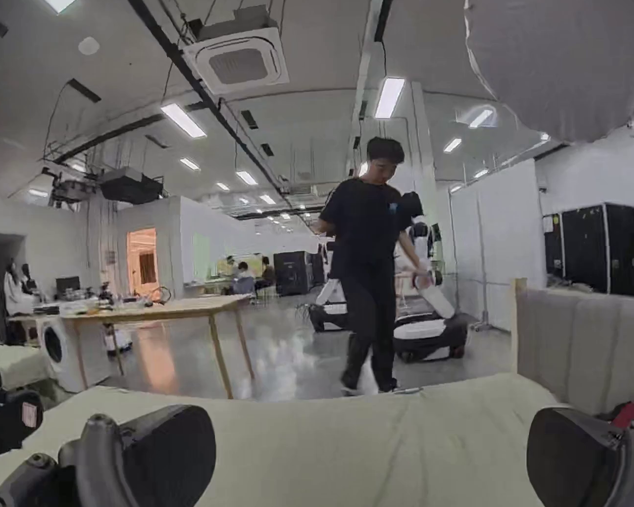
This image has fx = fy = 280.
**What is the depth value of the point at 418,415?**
I'd say 0.701 meters.

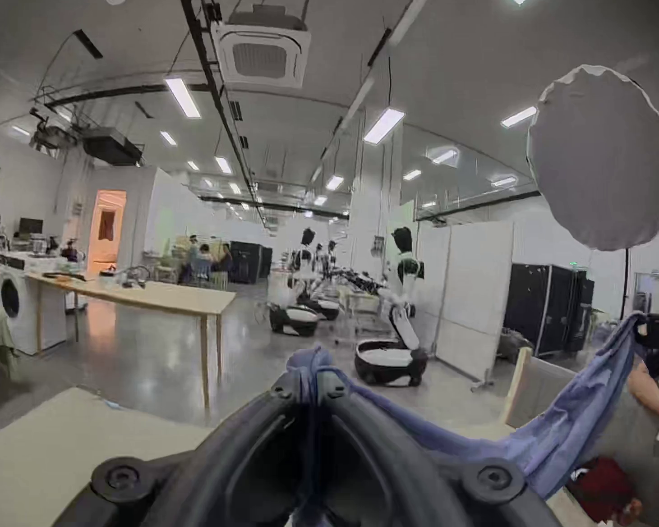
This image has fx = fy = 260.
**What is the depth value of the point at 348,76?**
I'd say 4.598 meters.

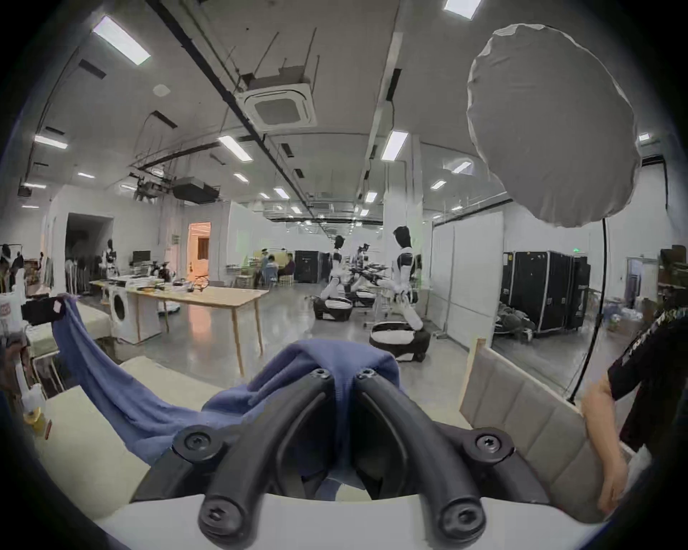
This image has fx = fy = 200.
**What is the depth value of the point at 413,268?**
I'd say 2.103 meters.

